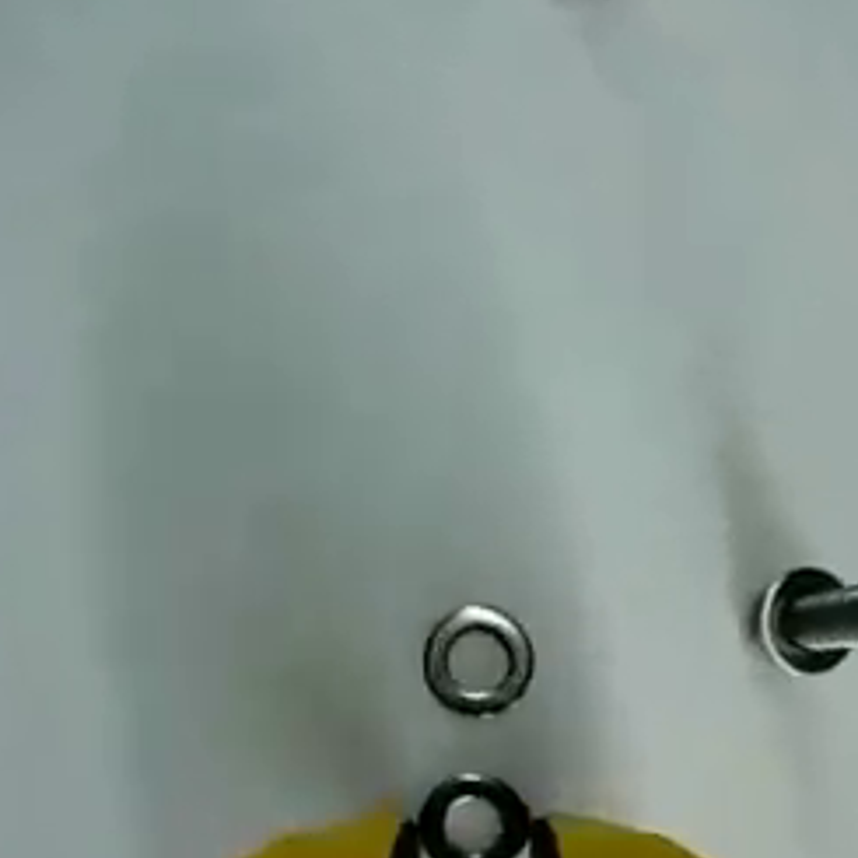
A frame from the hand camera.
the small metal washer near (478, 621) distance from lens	13 cm
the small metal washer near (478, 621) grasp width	2 cm
